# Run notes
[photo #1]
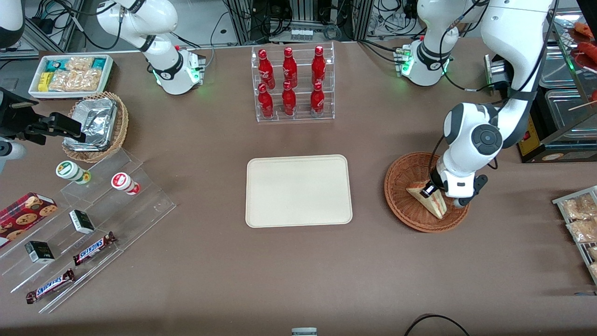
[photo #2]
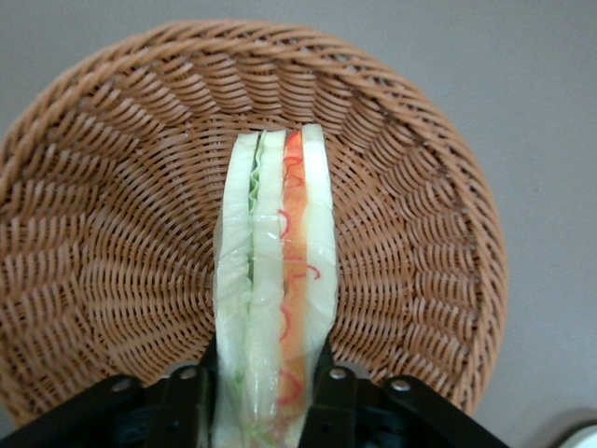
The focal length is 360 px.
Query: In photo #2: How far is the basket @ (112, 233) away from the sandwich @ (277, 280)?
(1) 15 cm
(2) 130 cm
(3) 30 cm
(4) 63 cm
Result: 1
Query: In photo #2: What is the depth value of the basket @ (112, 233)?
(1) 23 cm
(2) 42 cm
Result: 1
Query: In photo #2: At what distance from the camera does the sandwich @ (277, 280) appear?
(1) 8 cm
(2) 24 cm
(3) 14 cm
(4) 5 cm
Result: 3
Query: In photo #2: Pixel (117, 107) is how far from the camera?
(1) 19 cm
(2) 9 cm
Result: 1
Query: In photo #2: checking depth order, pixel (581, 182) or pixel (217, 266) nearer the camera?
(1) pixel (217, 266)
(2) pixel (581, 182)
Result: 1
